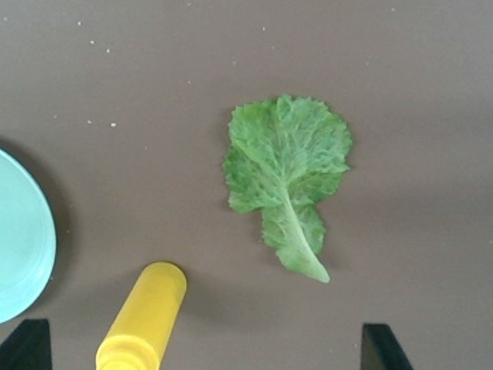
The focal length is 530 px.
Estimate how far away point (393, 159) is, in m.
0.48
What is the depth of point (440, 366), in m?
0.53
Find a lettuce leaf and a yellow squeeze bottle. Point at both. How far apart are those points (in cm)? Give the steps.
Lettuce leaf: pixel (289, 143), depth ≈ 47.1 cm
Yellow squeeze bottle: pixel (130, 351), depth ≈ 37.6 cm
Difference in the image plane ≈ 19.1 cm
Depth difference = 47.1 - 37.6 = 9.5 cm
Distance = sqrt(difference in the image plane^2 + depth difference^2) = sqrt(19.1^2 + 9.5^2) = 21.3 cm
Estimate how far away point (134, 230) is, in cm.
51.3
